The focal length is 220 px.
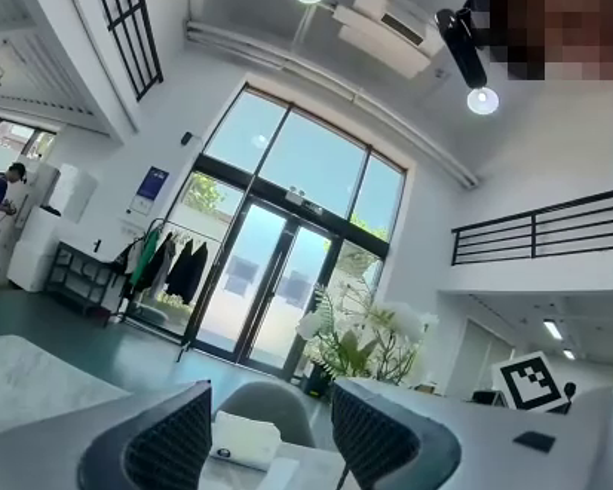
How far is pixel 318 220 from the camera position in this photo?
3.75 m

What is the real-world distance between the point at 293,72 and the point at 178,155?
2559 millimetres

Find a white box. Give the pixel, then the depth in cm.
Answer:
[245,435], 35.6 cm

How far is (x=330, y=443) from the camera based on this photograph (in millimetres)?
1709

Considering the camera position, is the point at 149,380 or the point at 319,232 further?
the point at 319,232

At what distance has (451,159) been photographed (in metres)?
4.30

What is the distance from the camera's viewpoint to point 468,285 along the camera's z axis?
145.09 inches

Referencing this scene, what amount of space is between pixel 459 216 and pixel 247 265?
459.9cm

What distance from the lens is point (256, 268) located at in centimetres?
331.6

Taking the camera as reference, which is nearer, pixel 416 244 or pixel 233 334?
pixel 233 334

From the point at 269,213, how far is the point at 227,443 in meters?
3.38

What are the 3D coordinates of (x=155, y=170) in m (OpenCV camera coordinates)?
(-2.079, -1.123, 2.707)

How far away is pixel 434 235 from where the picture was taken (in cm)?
432.9

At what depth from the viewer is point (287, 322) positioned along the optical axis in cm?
332.7

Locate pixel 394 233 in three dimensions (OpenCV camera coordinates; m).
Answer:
(1.645, -0.228, 4.196)

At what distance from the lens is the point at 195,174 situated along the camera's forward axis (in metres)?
3.21

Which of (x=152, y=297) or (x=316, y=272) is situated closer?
(x=152, y=297)

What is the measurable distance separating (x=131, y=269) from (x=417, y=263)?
14.950ft
